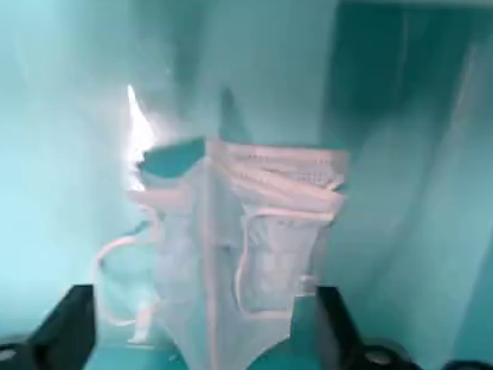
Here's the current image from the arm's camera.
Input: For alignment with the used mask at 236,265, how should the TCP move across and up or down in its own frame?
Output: Right: 0.9 centimetres; down: 2.3 centimetres
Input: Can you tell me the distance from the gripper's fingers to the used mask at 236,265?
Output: Approximately 9.6 centimetres
